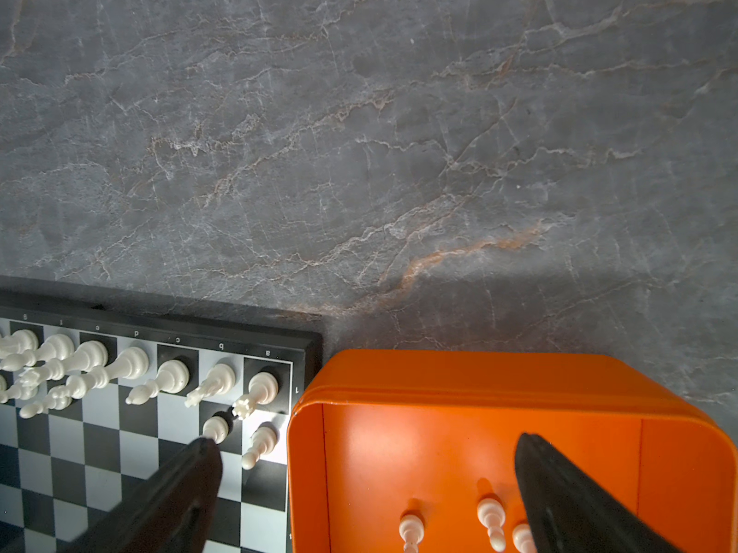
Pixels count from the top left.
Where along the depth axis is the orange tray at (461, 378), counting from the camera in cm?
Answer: 15.3
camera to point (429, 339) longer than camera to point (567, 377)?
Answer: yes
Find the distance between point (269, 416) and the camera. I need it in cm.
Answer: 19.6
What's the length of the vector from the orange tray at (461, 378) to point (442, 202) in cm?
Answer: 9.2
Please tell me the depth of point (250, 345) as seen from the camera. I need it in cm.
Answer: 19.3
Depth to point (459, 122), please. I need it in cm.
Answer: 17.4
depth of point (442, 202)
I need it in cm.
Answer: 18.0
